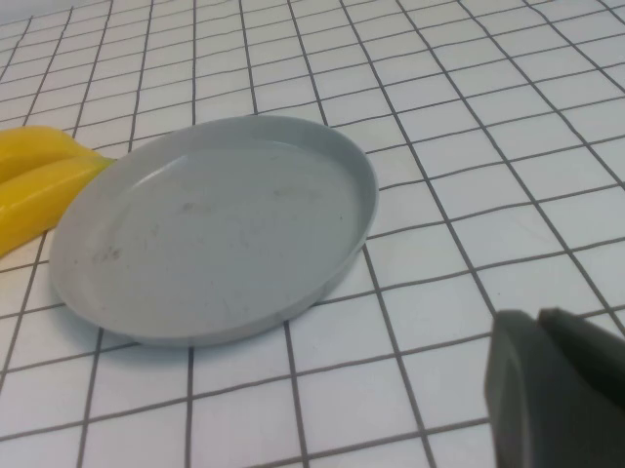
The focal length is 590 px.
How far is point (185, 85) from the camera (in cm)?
51.5
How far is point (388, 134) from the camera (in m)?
0.41
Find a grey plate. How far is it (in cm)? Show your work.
Position in the image: (215, 225)
Endpoints: (51, 281), (377, 185)
Size in pixels = √((377 - 51)² + (281 - 185)²) = 340 px
True size ≈ 18.8 cm
Distance from the camera = focal length · true size / size in pixels = 590 · 18.8 / 340 = 32.6 cm
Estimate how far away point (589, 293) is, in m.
0.28
